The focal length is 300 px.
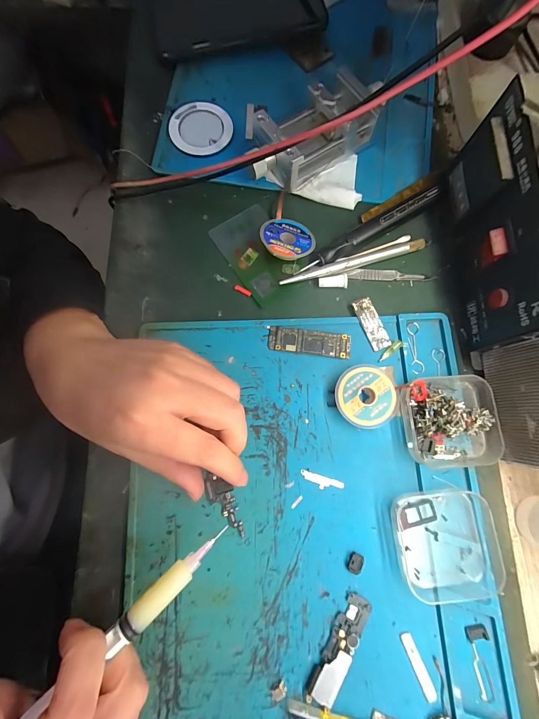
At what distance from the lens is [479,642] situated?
0.19 metres

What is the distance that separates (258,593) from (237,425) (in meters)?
0.12

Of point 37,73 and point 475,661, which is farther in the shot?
point 37,73

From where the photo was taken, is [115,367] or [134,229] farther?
[134,229]

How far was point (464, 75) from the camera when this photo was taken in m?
0.27

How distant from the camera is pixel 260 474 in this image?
21.5cm

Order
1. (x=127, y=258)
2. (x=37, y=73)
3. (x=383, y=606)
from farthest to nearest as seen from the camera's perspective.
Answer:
(x=37, y=73), (x=127, y=258), (x=383, y=606)

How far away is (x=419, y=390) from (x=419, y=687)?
0.19 metres

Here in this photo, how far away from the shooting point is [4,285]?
24.4 centimetres

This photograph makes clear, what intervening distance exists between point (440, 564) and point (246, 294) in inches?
9.43

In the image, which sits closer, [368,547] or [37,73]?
[368,547]

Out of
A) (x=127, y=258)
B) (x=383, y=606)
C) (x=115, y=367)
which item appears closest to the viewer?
(x=115, y=367)

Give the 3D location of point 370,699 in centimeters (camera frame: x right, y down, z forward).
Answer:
(6.4, 21.5, 18.7)

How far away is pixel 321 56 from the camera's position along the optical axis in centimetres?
28.9

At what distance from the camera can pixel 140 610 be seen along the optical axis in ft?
0.54

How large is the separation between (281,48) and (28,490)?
50.3 cm

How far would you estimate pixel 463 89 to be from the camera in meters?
0.27

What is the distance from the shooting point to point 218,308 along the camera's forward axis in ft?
0.80

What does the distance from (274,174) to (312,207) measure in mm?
44

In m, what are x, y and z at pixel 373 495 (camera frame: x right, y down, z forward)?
(0.075, 0.098, 0.213)

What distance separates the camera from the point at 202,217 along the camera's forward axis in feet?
0.85

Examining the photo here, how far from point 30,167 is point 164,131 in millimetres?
1098

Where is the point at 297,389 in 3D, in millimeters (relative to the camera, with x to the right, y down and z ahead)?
(22, 23, 229)
